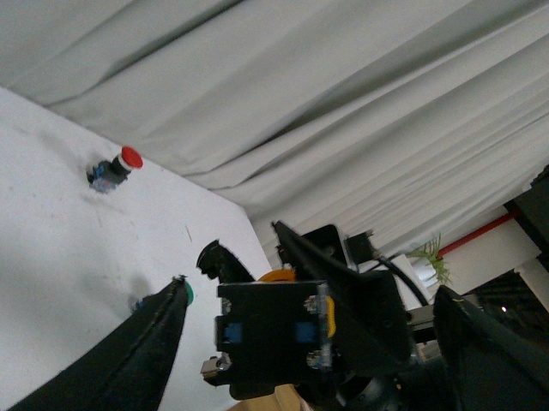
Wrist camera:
From the lens, the surface at (366, 173) is about 102.7 cm away.
From the lens, the surface at (342, 146) is about 87.6 cm away.
From the lens, the surface at (355, 53) is about 62.6 cm away.
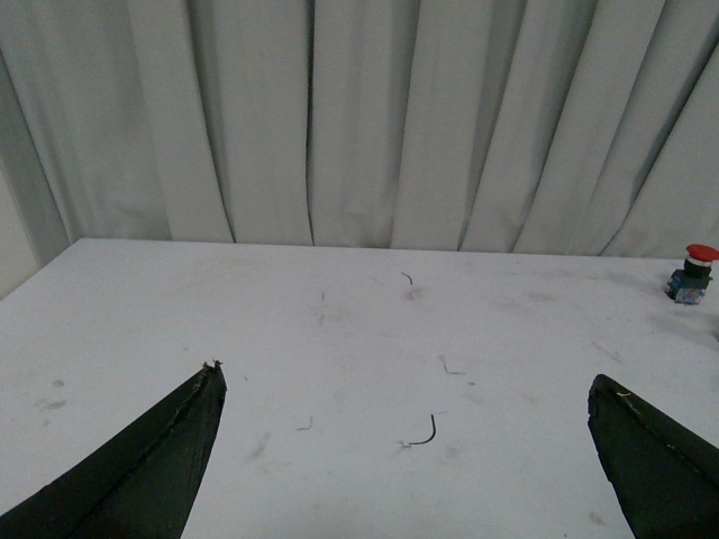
From the lens, the surface at (160, 267) is about 63.5 cm away.
From the lens, the surface at (88, 361) is about 47.1 cm away.
From the lens, the surface at (191, 172) is about 61.9 cm away.
